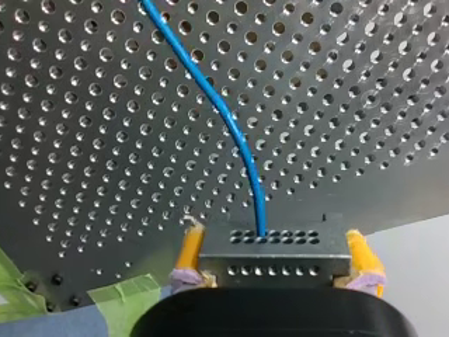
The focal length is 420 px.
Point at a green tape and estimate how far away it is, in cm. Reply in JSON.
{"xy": [124, 299], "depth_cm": 42.3}
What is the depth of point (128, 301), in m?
0.425
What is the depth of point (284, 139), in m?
0.336
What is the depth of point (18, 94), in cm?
31.0
